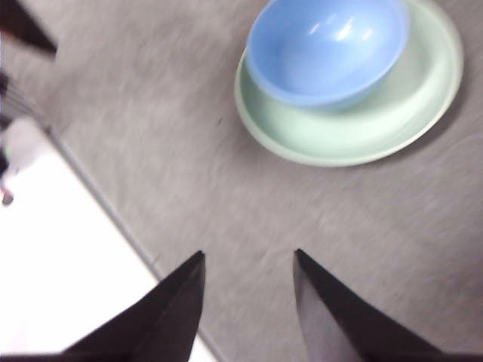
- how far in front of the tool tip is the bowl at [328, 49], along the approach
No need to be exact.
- About 0.27m, forward only.
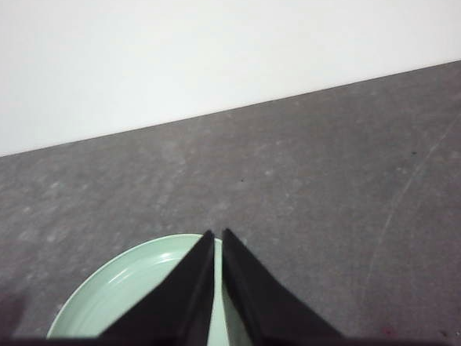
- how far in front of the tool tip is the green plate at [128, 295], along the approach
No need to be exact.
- About 0.19m, forward only.
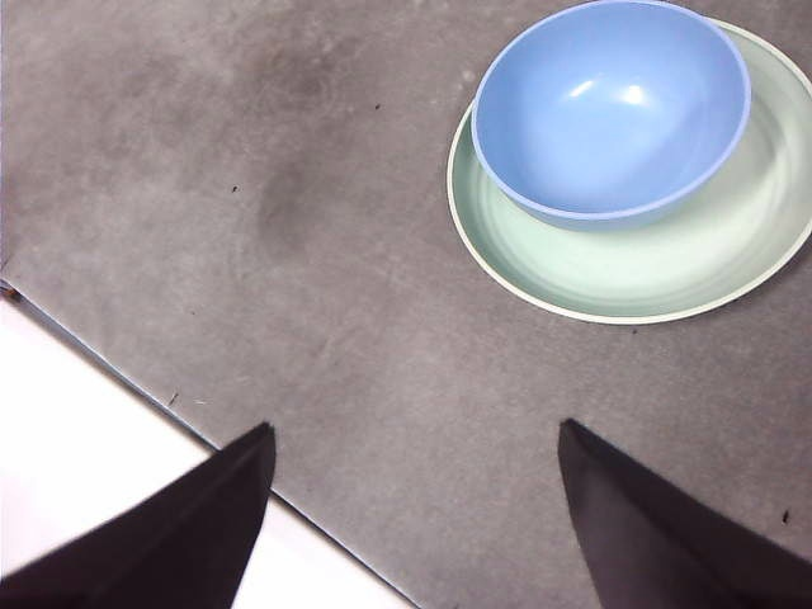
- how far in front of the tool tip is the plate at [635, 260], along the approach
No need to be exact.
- About 0.20m, forward only.
